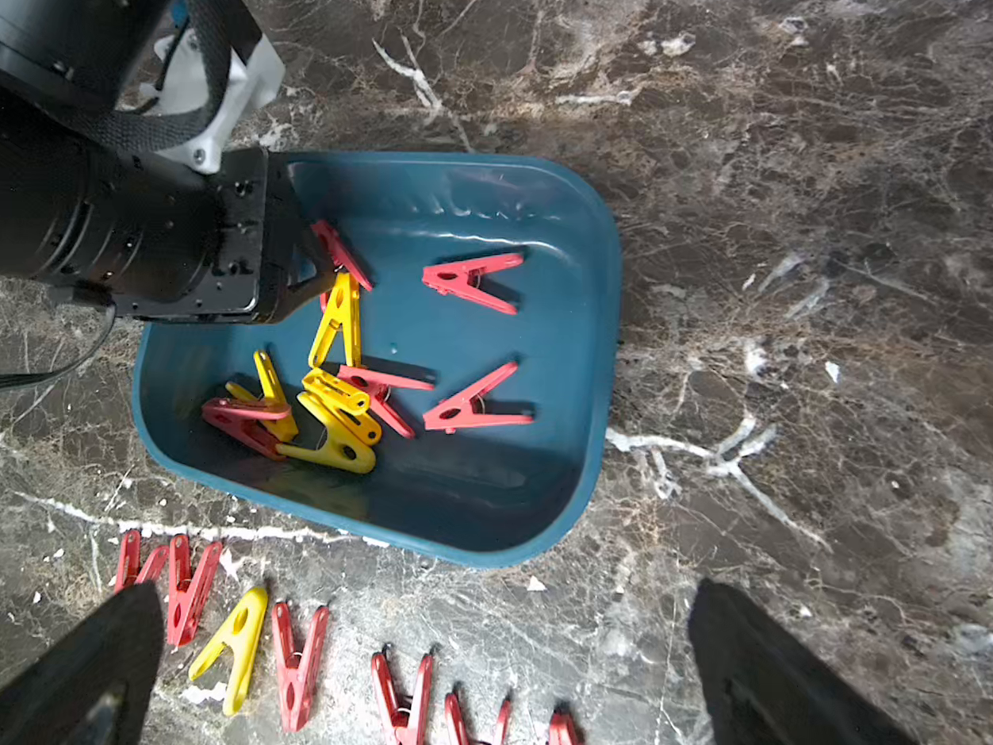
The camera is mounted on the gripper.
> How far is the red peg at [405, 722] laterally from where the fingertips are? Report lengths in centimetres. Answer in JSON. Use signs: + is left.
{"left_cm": 0.9}
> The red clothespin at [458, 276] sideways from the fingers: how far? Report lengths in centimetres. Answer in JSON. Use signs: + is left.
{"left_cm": -1.8}
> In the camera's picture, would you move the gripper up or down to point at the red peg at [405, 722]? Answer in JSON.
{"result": "down"}
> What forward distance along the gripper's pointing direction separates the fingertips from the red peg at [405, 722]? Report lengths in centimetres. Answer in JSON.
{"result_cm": 8.6}
